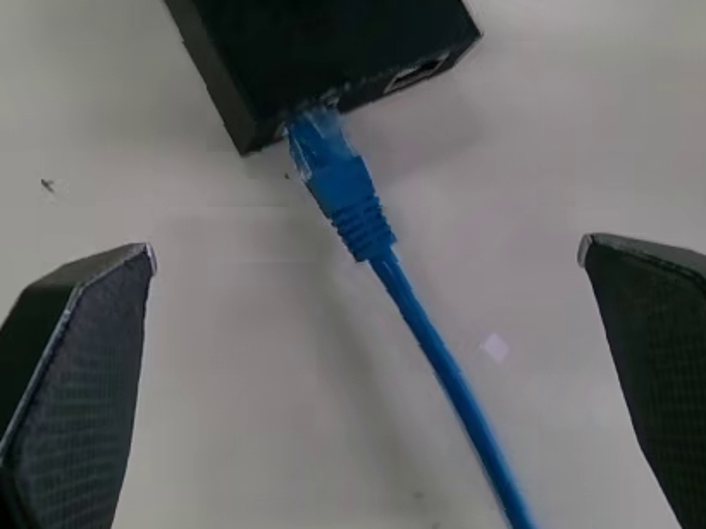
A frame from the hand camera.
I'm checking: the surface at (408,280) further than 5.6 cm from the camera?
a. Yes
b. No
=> a
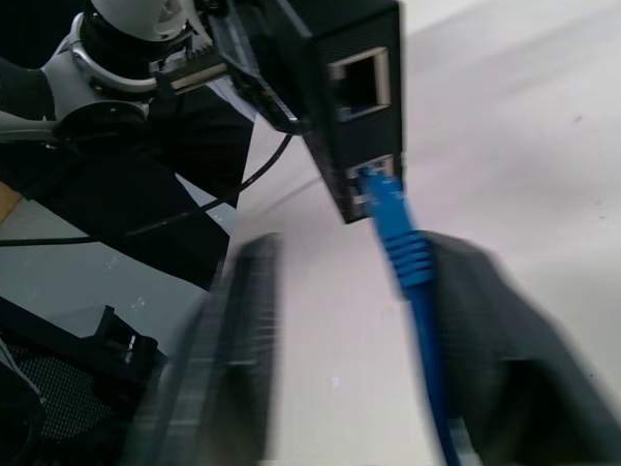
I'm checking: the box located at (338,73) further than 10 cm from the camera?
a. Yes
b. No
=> b
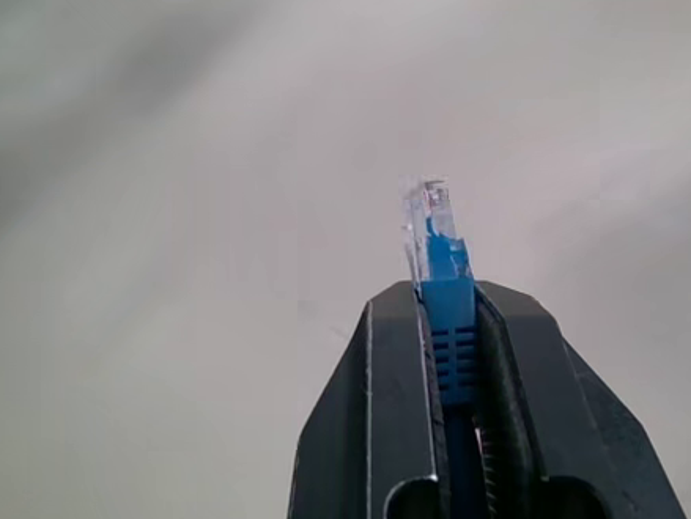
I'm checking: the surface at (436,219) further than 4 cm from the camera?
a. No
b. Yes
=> b
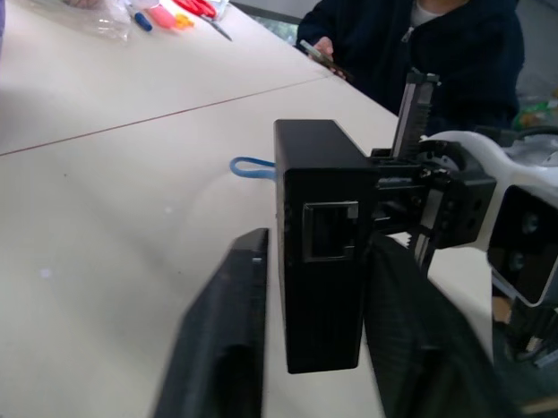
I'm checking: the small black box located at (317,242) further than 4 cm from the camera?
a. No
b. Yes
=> b
